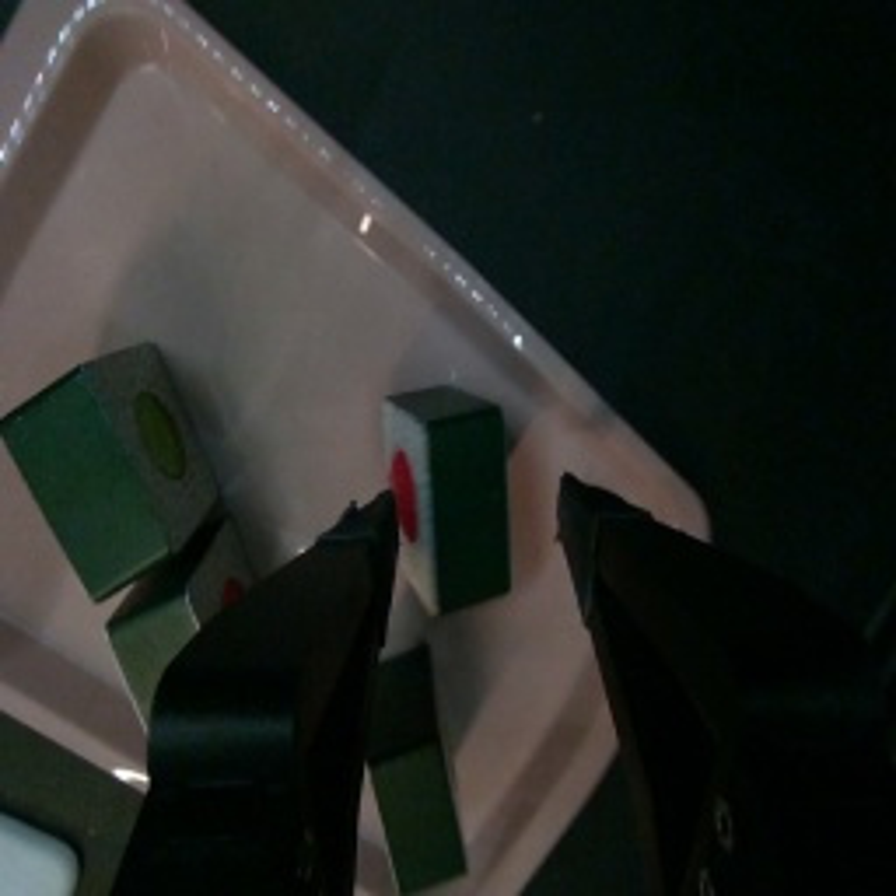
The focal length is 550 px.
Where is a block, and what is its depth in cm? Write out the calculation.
Location: (110, 456)
Edges: (44, 508), (191, 427)
Size in the image = √((191 − 44)² + (508 − 427)²) = 168 px
Physical size ≈ 3.8 cm
Depth = focal length × physical size / size in the image = 550 × 3.8 / 168 = 12.4 cm
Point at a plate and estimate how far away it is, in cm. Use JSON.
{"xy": [155, 187], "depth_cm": 14.0}
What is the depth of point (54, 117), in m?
0.128
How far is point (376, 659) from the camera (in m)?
0.125
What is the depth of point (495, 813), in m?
0.194
